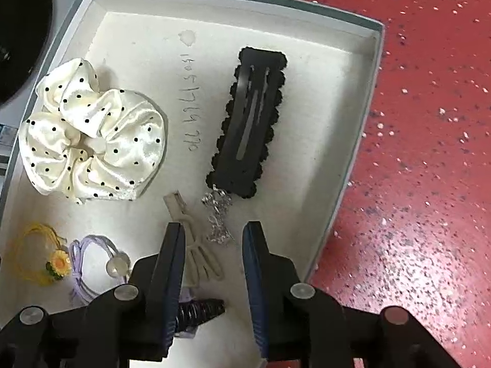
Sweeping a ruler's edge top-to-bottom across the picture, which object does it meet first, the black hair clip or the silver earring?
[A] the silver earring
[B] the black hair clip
B

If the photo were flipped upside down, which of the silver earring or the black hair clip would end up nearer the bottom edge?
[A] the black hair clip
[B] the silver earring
A

